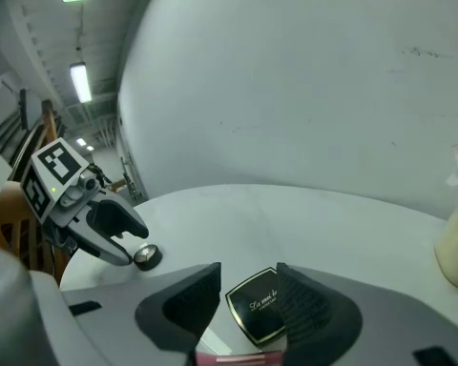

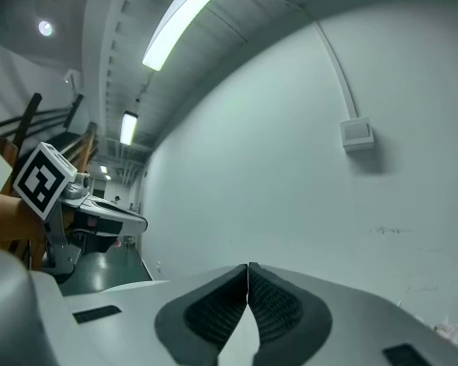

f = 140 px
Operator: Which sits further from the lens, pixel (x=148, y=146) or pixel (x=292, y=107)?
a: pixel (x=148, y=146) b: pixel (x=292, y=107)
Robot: a
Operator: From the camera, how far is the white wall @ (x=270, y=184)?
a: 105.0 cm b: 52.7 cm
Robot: b
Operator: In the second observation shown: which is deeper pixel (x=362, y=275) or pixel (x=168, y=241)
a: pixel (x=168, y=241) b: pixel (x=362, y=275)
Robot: a
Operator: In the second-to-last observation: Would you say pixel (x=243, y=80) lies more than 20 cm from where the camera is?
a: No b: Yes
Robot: b
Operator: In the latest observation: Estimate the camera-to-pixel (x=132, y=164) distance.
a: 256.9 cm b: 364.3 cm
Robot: b
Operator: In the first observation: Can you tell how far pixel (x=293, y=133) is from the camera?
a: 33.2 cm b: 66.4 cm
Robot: a
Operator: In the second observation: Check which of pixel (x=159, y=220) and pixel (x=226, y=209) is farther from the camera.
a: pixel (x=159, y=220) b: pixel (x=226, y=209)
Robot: a
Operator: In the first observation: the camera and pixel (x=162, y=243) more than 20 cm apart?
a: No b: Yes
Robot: b
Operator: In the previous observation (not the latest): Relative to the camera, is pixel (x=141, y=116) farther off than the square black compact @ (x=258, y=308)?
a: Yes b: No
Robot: a
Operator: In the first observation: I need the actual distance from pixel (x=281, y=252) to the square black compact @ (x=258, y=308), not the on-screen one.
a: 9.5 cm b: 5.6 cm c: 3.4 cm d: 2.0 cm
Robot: a
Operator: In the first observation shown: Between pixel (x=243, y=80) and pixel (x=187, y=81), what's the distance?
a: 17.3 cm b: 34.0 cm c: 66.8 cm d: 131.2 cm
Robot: b
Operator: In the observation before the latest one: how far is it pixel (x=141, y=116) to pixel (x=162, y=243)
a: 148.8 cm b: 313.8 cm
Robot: a
